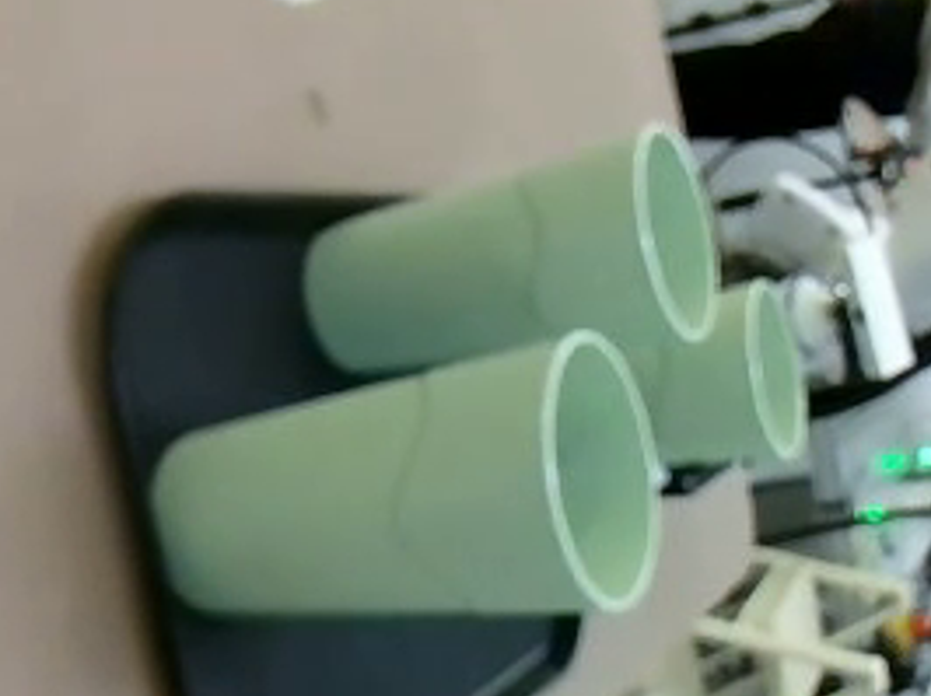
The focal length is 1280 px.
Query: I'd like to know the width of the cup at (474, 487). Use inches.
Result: 2.8 in
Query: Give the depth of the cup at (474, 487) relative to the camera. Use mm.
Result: 365 mm
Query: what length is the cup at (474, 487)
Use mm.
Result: 172 mm
